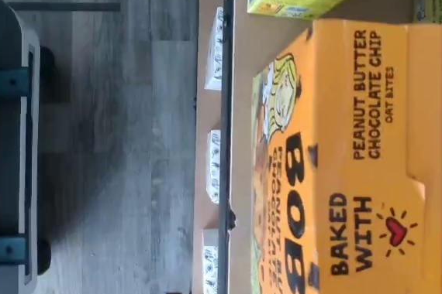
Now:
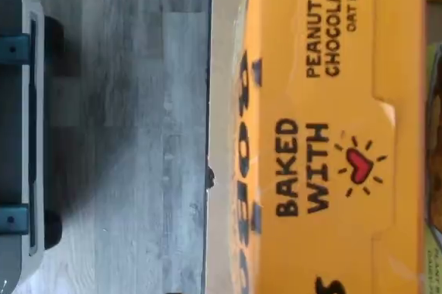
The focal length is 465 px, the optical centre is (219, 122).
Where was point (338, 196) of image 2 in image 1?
[379, 256]
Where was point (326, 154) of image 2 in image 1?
[370, 222]
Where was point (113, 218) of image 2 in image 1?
[101, 243]
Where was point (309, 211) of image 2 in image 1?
[357, 270]
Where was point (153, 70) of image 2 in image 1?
[142, 96]
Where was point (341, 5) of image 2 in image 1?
[381, 101]
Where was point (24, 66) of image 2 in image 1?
[22, 98]
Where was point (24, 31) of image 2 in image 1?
[23, 64]
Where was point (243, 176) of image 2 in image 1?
[296, 237]
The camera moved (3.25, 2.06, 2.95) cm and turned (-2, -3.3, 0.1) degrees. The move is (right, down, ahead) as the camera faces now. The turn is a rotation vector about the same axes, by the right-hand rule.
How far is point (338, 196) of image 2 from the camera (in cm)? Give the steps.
In image 1: (379, 256)
Lens distortion: small
Corrected for the turn = (379, 256) rotated by (2, 3.3, -0.1) degrees = (408, 241)
Disparity in x = 408 − 338 = 70 px
Pixels from centre = 408 − 219 = 189 px
Depth = (focal length × move right − pixels from centre × move ahead) ÷ disparity = (465 × 3.25 − 189 × 2.95) ÷ 70 = (1511.25 − 557.55) ÷ 70 = 953.7 ÷ 70 = 13.6 cm
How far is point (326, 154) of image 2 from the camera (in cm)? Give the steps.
In image 1: (370, 222)
Lens distortion: small
Corrected for the turn = (370, 222) rotated by (2, 3.3, -0.1) degrees = (399, 207)
Disparity in x = 399 − 326 = 73 px
Pixels from centre = 399 − 219 = 180 px
Depth = (focal length × move right − pixels from centre × move ahead) ÷ disparity = (465 × 3.25 − 180 × 2.95) ÷ 73 = (1511.25 − 531) ÷ 73 = 980.25 ÷ 73 = 13.4 cm
